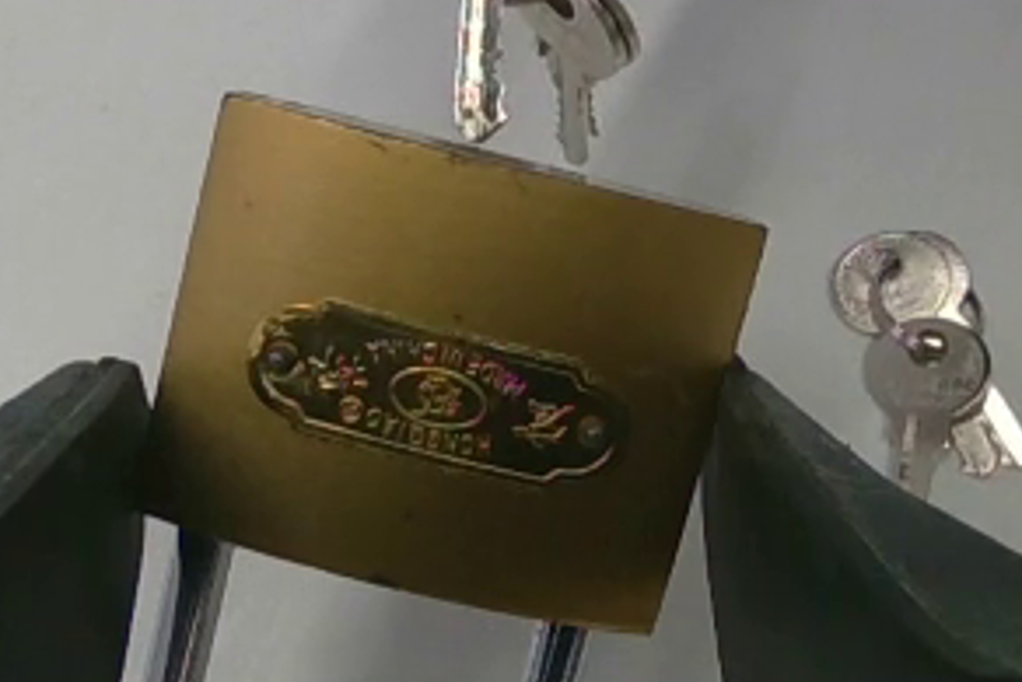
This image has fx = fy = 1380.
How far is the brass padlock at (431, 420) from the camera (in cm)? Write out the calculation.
True size ≈ 4.5 cm
Endpoints: (390, 586), (497, 159)
Apparent size = √((497 − 390)² + (586 − 159)²) = 440 px
Distance = focal length × true size / apparent size = 1380 × 4.5 / 440 = 14.1 cm
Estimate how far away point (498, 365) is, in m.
0.14
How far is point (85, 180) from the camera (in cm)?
26.6
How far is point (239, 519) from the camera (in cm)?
14.2
